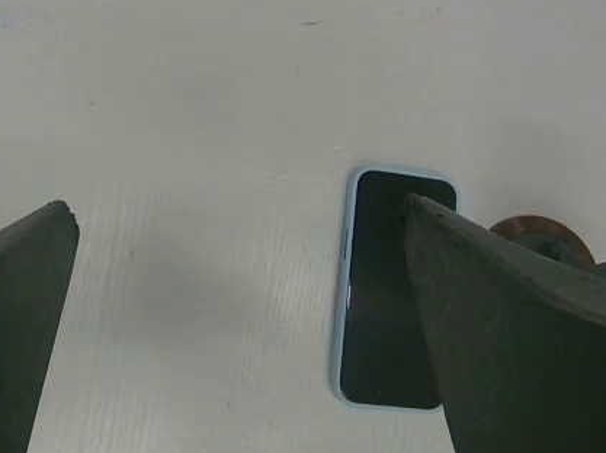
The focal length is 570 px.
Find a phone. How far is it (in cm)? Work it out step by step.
Location: (394, 288)
Opposite edges: (382, 405), (404, 168)
Size in pixels = sqrt((404 - 382)^2 + (405 - 168)^2) = 238 px
Physical size: about 14.8 cm
Depth = focal length * physical size / size in pixels = 570 * 14.8 / 238 = 35.4 cm
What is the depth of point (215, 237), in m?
0.361
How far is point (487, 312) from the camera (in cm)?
9.8
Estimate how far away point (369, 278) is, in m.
0.355
